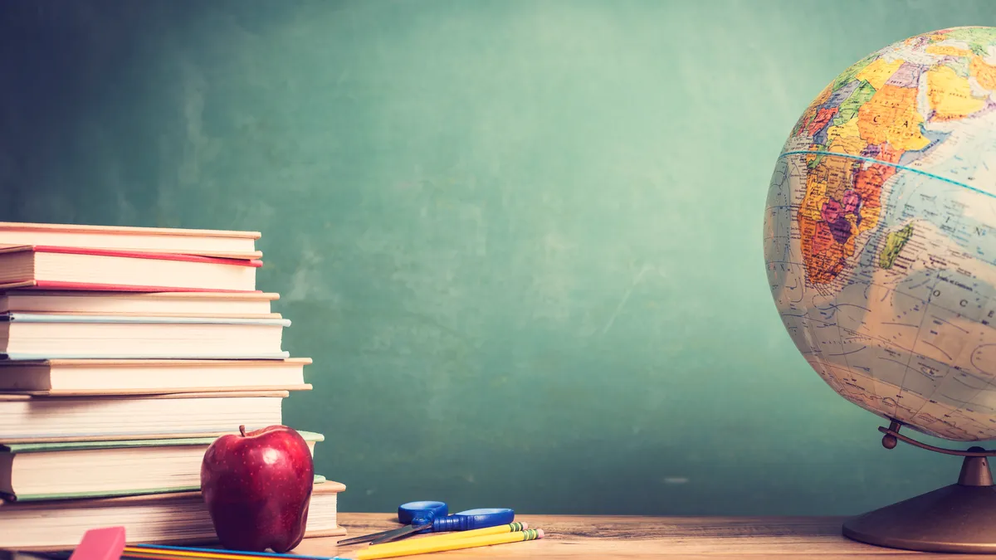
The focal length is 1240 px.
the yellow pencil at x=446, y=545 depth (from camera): 83.9 cm
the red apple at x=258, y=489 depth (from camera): 78.6 cm
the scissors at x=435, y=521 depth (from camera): 89.9 cm
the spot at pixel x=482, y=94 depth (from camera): 108.2 cm
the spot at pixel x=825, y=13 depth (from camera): 109.1 cm
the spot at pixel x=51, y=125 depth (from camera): 106.9 cm
